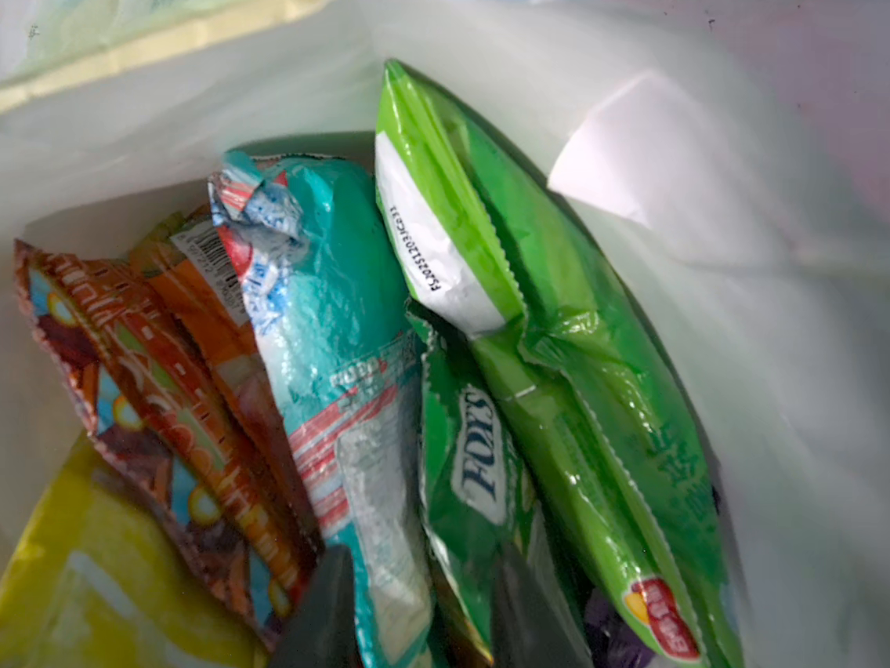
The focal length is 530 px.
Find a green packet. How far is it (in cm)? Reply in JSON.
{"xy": [503, 264], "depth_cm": 13.5}
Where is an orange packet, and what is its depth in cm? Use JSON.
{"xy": [189, 288], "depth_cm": 16.1}
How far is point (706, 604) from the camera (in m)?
0.139
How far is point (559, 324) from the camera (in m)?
0.142
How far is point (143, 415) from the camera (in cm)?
12.8
